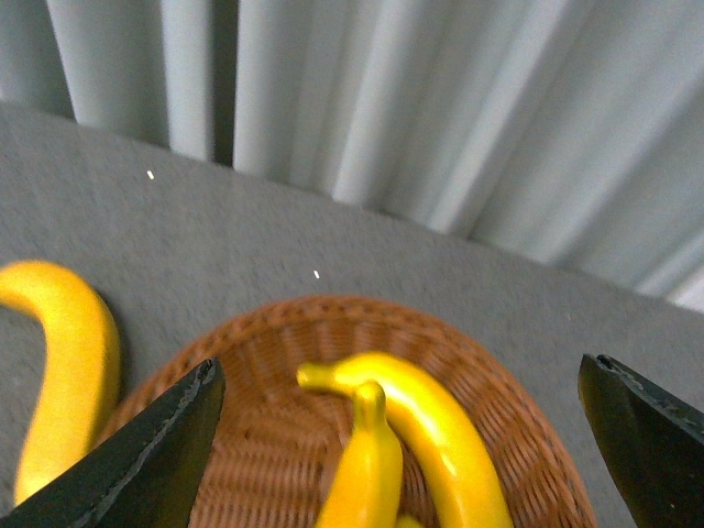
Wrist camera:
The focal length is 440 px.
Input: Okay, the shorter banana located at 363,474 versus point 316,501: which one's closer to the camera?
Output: the shorter banana located at 363,474
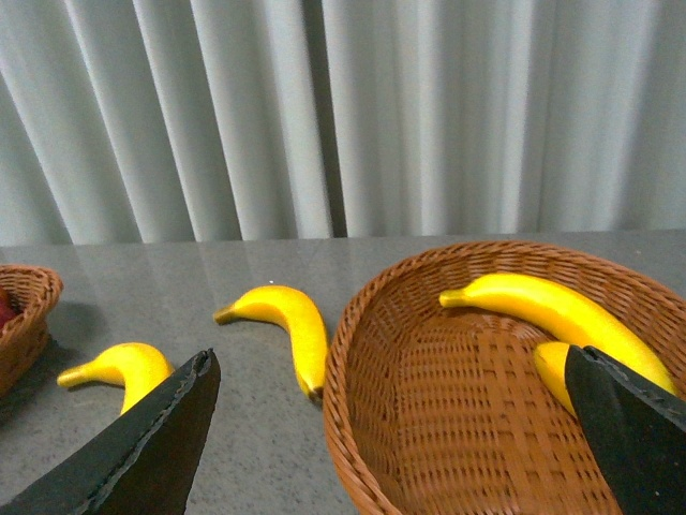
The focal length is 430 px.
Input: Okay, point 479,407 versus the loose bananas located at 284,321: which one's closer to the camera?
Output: point 479,407
